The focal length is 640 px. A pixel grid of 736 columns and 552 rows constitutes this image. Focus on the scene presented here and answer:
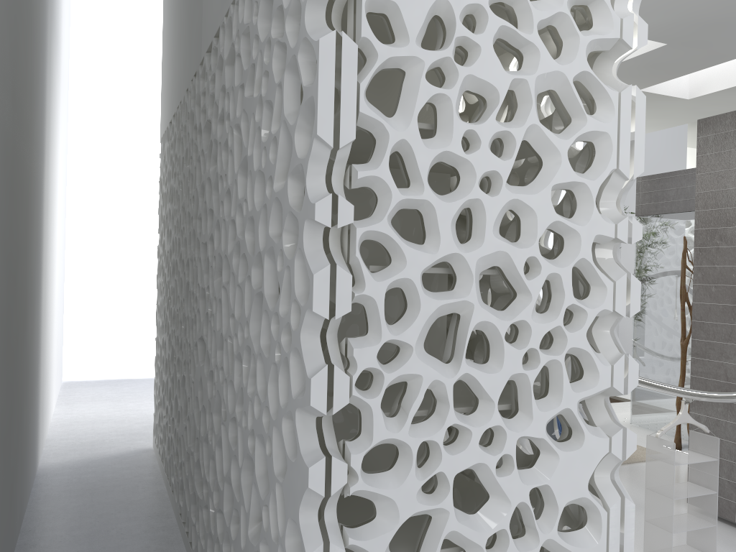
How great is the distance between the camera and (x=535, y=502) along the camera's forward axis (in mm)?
2674

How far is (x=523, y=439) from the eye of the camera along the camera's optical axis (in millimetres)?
2924

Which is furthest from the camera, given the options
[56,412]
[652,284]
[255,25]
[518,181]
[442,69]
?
[56,412]

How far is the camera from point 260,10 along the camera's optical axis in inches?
99.9

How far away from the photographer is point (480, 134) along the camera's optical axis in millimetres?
2050

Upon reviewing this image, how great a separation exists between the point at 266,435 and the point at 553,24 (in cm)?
177

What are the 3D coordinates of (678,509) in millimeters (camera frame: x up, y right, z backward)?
(-1708, 2271, -4668)

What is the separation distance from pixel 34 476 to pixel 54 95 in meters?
3.96

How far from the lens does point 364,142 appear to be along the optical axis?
2386 millimetres

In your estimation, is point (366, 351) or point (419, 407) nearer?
point (366, 351)

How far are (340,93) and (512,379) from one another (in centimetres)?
110

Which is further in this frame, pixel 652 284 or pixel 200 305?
pixel 652 284

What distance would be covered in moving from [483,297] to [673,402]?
4.74 m

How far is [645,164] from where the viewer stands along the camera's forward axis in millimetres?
13414

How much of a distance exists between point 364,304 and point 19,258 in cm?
294

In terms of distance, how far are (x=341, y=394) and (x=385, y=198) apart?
1.99 feet

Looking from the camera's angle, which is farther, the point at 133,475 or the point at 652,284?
the point at 652,284

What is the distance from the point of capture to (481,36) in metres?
2.05

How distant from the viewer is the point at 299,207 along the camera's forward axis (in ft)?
6.75

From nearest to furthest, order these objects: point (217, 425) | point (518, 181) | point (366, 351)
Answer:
point (366, 351) → point (518, 181) → point (217, 425)

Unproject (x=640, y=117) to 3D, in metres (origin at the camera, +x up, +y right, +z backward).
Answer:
(0.58, 0.99, -2.32)

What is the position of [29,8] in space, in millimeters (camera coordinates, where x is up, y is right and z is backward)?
(1758, -2225, -4185)

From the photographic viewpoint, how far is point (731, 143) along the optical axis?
173 inches
